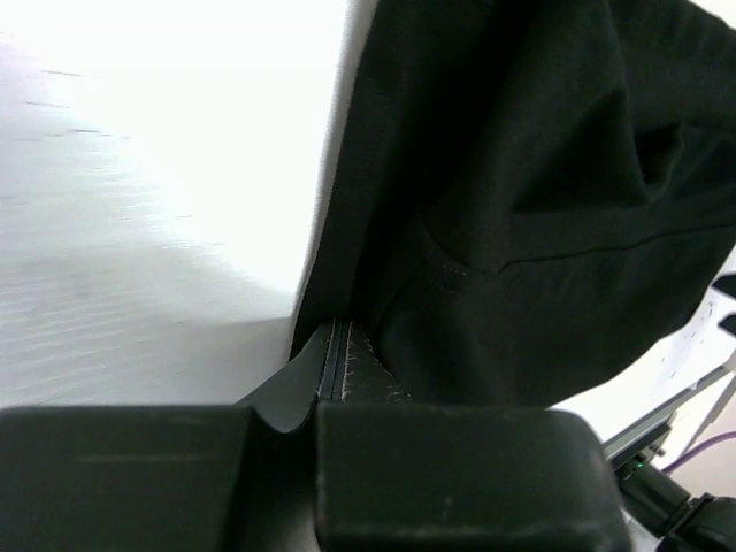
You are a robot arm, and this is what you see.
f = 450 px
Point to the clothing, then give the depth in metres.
(518, 173), 0.158 m
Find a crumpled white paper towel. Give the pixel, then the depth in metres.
I can't find the crumpled white paper towel in this picture.
